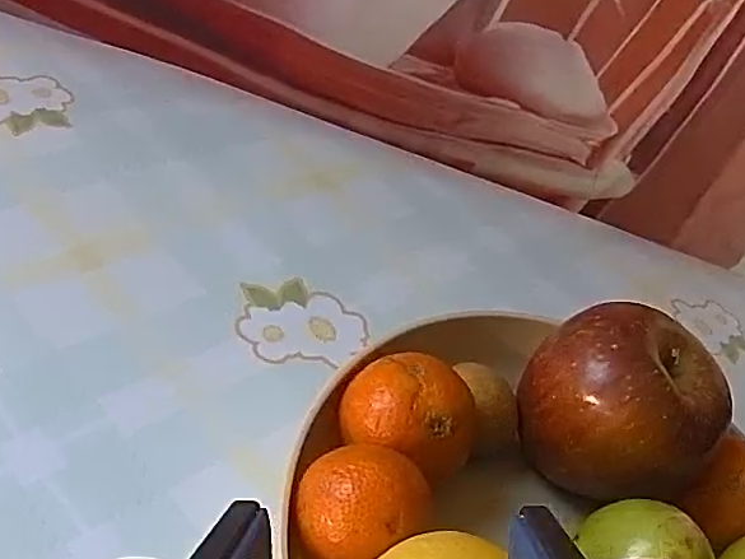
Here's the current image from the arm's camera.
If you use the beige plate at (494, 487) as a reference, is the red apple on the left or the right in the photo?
right
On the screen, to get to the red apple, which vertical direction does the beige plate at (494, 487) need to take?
up
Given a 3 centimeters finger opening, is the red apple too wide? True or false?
true
